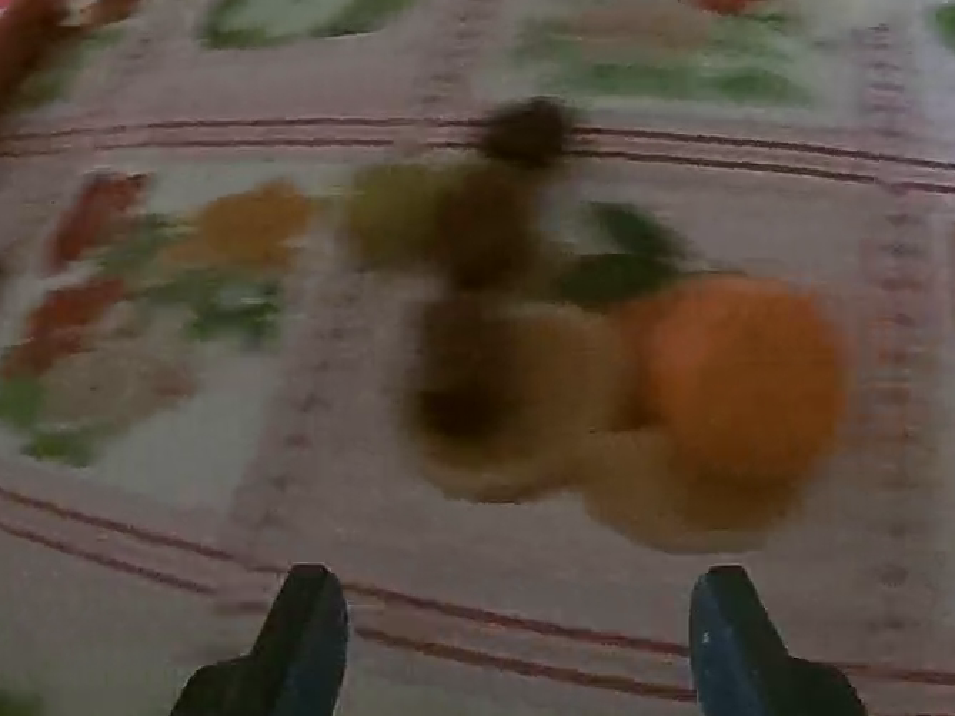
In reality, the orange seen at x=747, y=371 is 40 mm wide.
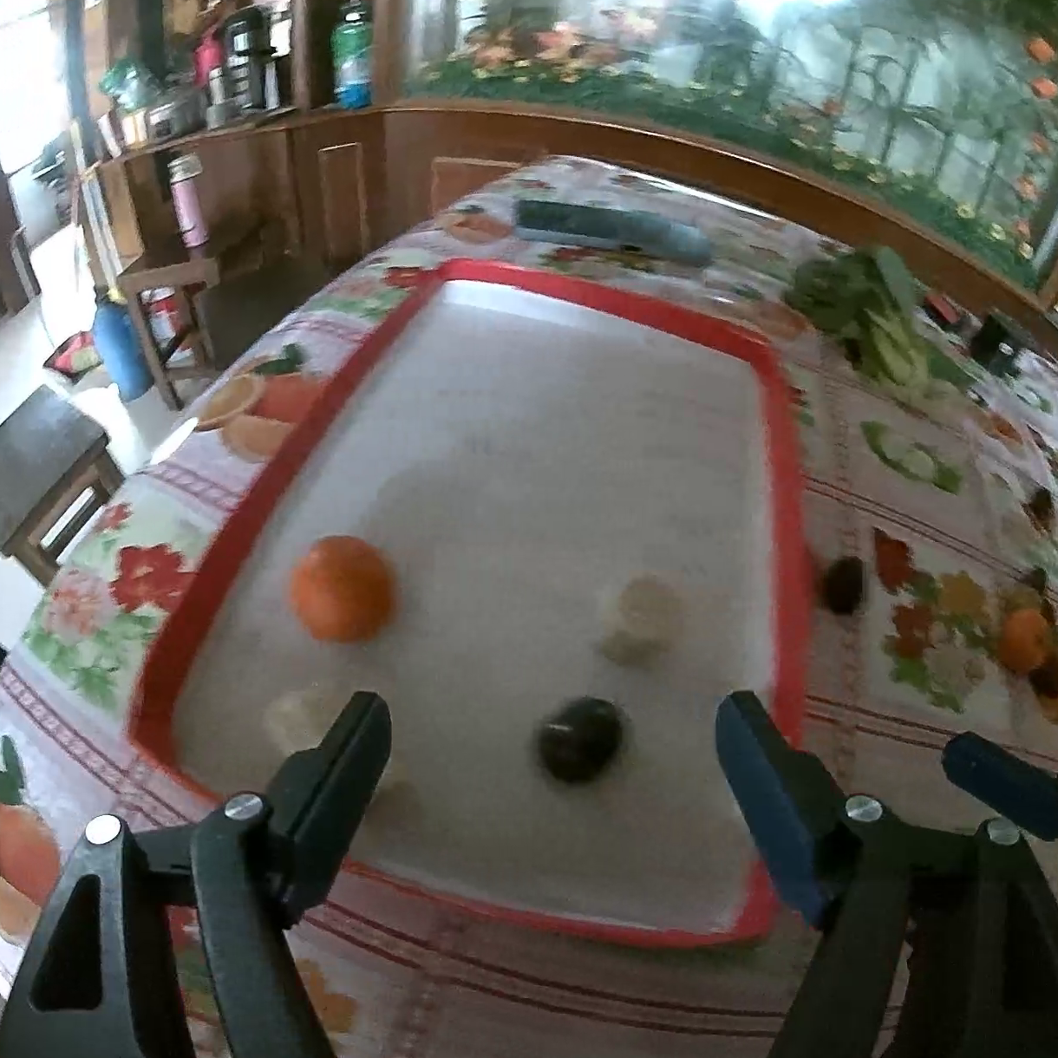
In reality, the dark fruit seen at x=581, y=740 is 27 mm wide.
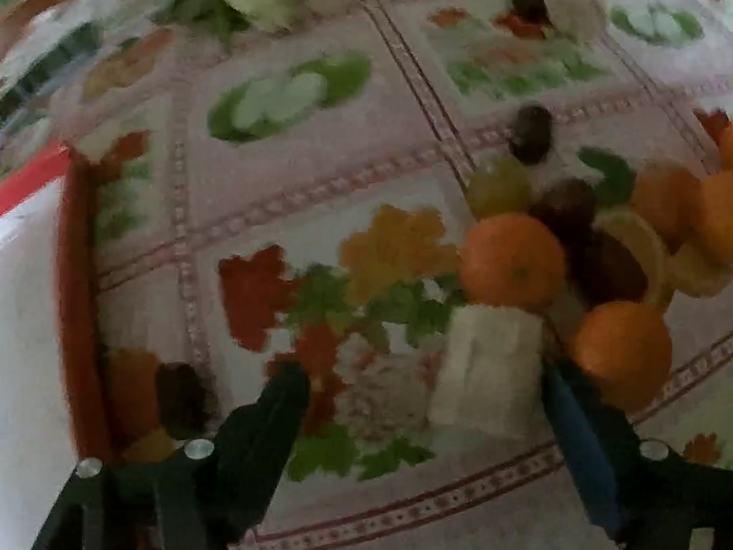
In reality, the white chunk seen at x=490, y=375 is 27 mm wide.
